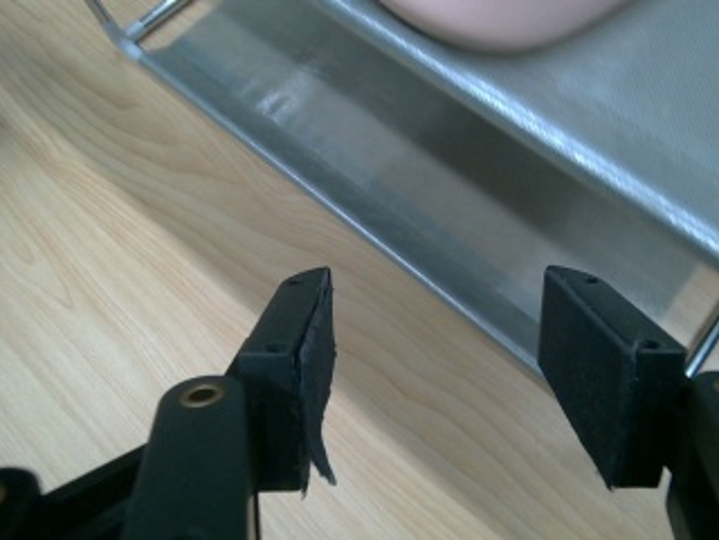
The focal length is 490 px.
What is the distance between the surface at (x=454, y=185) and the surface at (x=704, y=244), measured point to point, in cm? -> 23.0 cm.
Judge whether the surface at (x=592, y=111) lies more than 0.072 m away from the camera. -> Yes.
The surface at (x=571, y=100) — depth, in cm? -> 13.3 cm.
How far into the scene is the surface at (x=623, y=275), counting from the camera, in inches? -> 11.9 in.
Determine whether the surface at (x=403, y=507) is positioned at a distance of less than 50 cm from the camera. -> Yes.
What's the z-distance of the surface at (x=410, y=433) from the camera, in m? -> 0.287 m.
